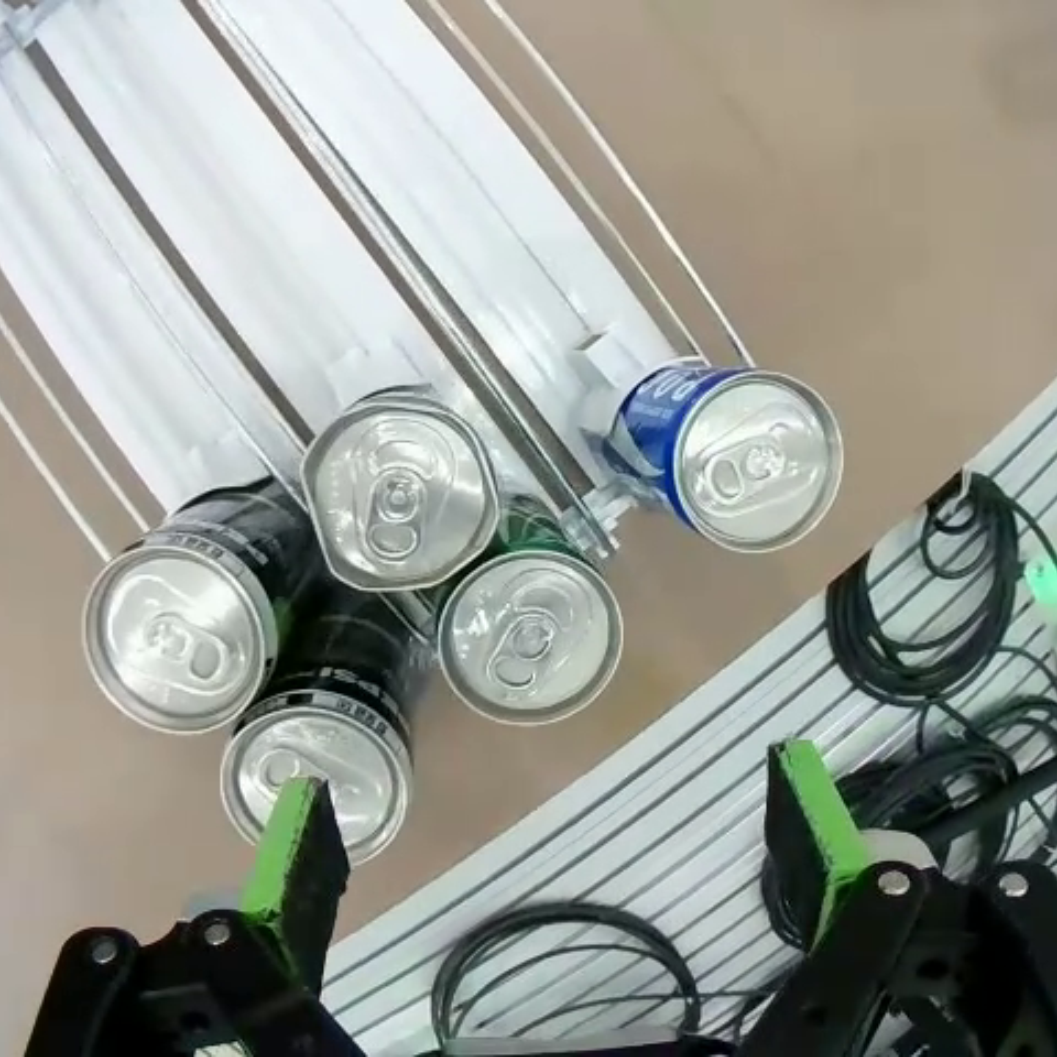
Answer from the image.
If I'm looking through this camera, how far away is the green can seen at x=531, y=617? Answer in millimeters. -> Depth: 213 mm.
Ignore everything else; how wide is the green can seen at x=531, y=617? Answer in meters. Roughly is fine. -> It's about 0.05 m across.
